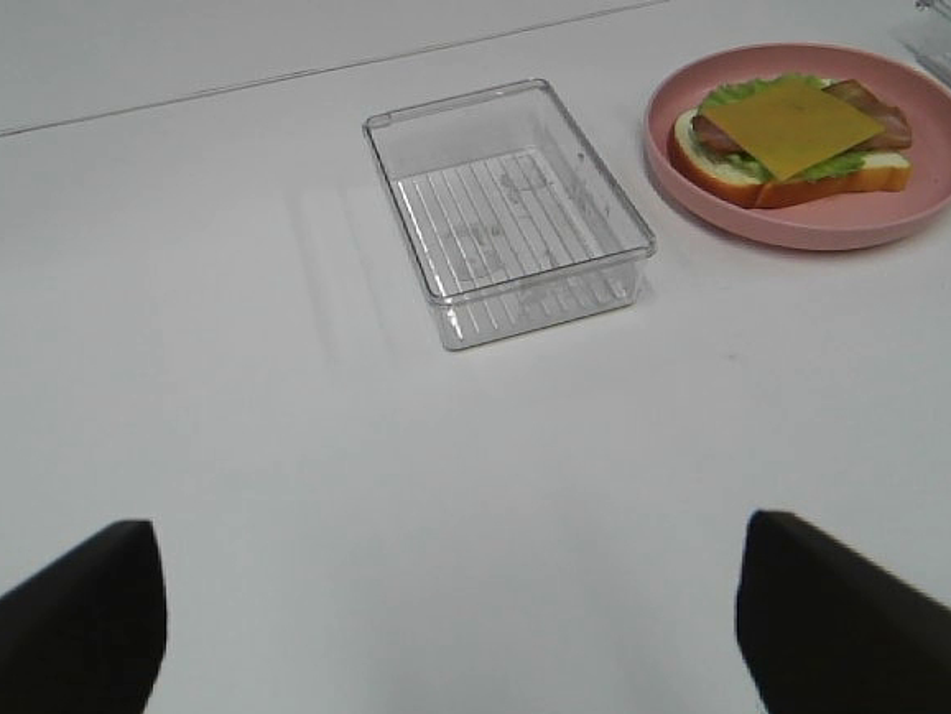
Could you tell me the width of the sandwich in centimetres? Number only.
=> 15.3
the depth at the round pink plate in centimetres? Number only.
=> 52.0
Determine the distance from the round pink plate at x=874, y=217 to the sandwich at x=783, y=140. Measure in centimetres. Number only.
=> 7.5
